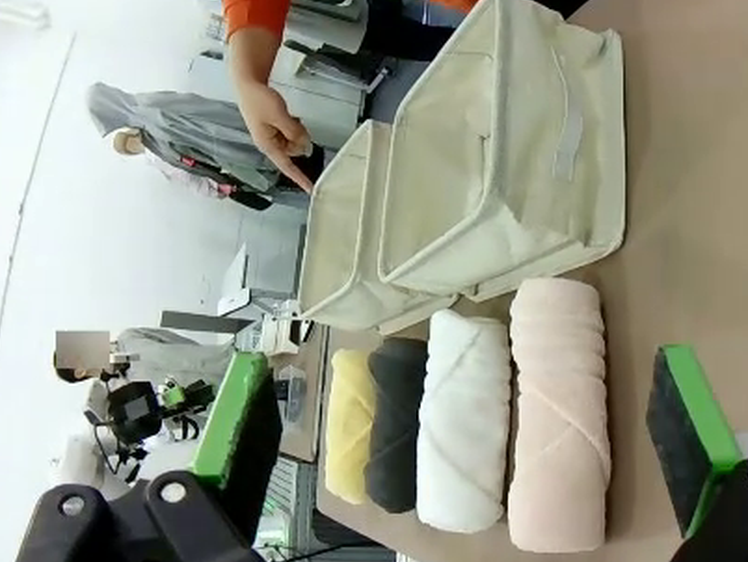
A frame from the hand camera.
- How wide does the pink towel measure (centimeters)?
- 7.1 centimeters, roughly.
